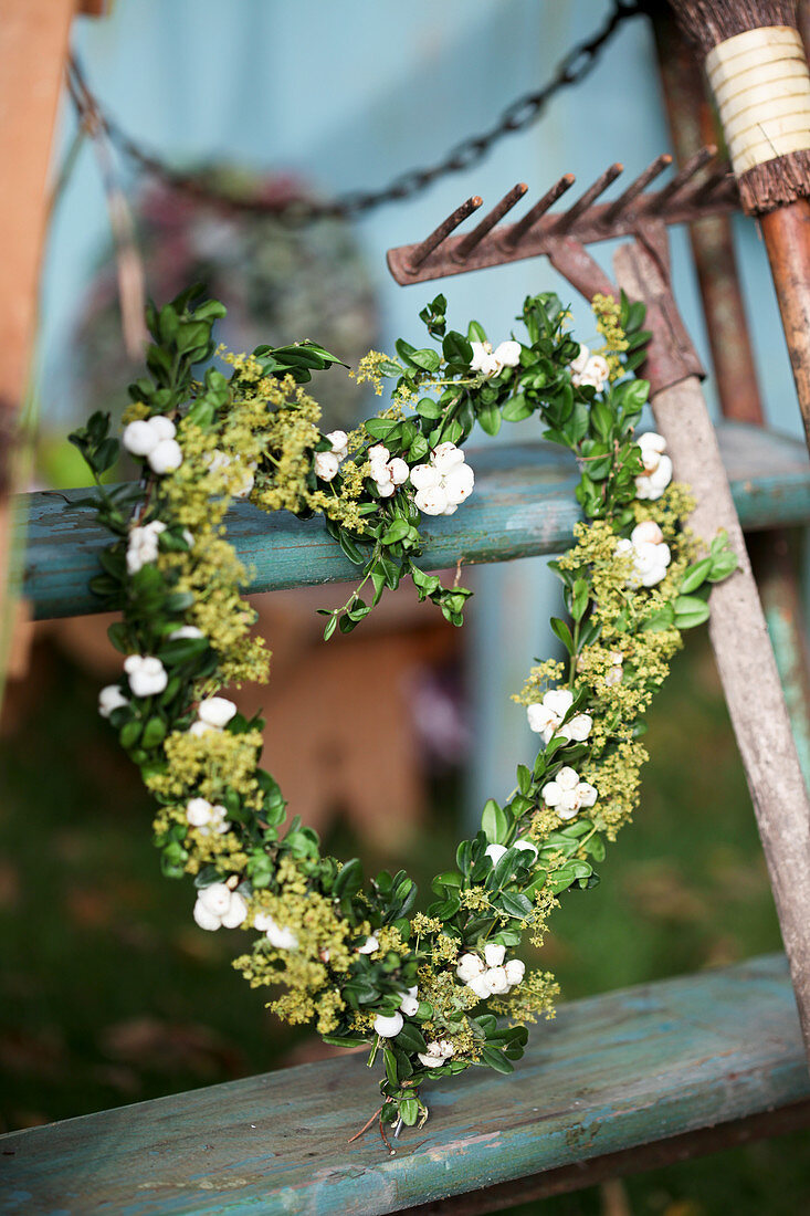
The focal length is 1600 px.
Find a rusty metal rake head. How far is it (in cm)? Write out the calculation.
Position in the image: (570, 221)
Edge pixels: (388, 263), (732, 178)
Apparent size = sqrt((732 - 388)^2 + (263 - 178)^2) = 354 px
True size: about 17.3 cm
Depth = focal length * true size / apparent size = 1600 * 17.3 / 354 = 78.2 cm
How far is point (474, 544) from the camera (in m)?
0.759
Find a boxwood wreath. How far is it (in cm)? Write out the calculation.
Position in the image: (375, 521)
Edge pixels: (375, 356), (406, 1122)
Apparent size = sqrt((406 - 375)^2 + (1122 - 356)^2) = 767 px
True size: about 33.7 cm
Depth = focal length * true size / apparent size = 1600 * 33.7 / 767 = 70.3 cm
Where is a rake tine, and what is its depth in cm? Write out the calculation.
Position in the image: (488, 221)
Edge pixels: (455, 258), (526, 184)
Apparent size = sqrt((526 - 455)^2 + (258 - 184)^2) = 103 px
True size: about 4.7 cm
Depth = focal length * true size / apparent size = 1600 * 4.7 / 103 = 73.0 cm
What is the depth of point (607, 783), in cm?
73.3
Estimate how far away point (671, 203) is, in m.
0.813
